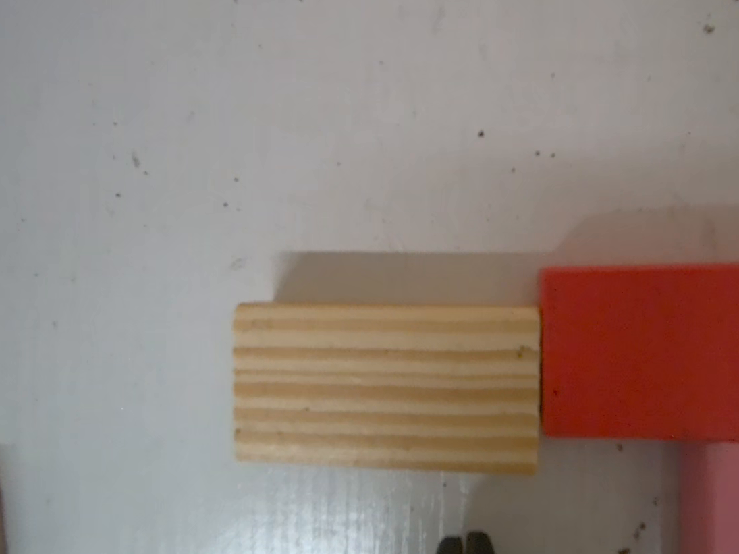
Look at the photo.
Tell me how far into the scene the red block at (719, 349) sits, measured from the camera.
1. 19 mm
2. 30 mm
3. 74 mm
4. 47 mm
3

What's the range from the camera to the striped wood block at (387, 389)?
1. 19 mm
2. 92 mm
3. 55 mm
4. 33 mm
2

Is it the spot at (501, 384) or the spot at (188, 338) that's farther from the camera?
1. the spot at (501, 384)
2. the spot at (188, 338)
2

The spot at (660, 246) is how far from the camera?
1. 241 mm
2. 91 mm
3. 149 mm
2

